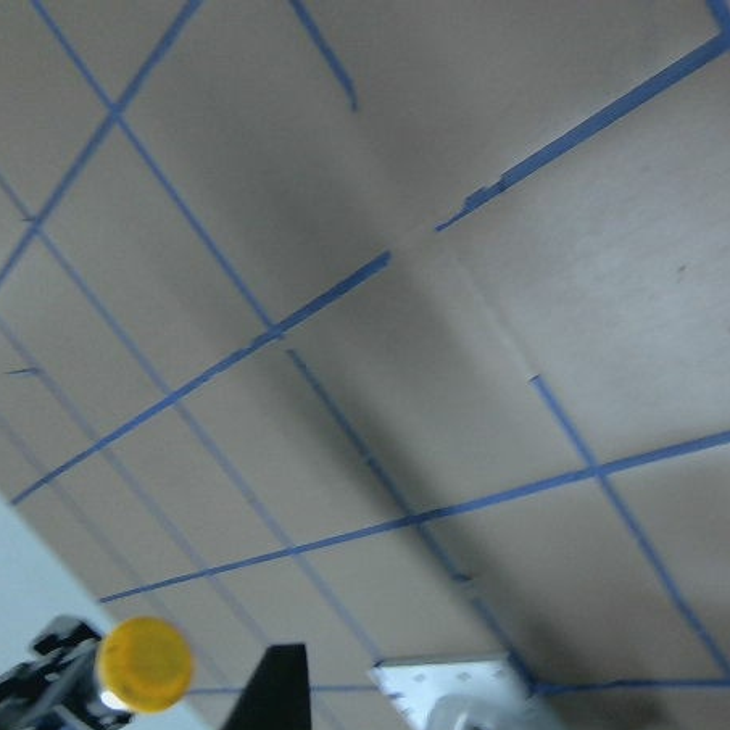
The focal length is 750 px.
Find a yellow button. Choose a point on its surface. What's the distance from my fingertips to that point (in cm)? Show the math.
Where the fingertips would meet: pixel (532, 656), depth ≈ 16.0 cm
Yellow button: pixel (145, 664), depth ≈ 37.6 cm
Forward = object depth - fingertip depth = 37.6 - 16.0 = 21.6 cm
Right of the fingertips ≈ -17.8 cm
Down from the fingertips ≈ 8.2 cm
Total distance = √(forward² + right² + down²) = √(21.6² + (-17.8)² + 8.2²) = 29.2 cm
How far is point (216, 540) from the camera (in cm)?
103.4
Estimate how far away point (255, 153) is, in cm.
62.7
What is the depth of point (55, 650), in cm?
40.0
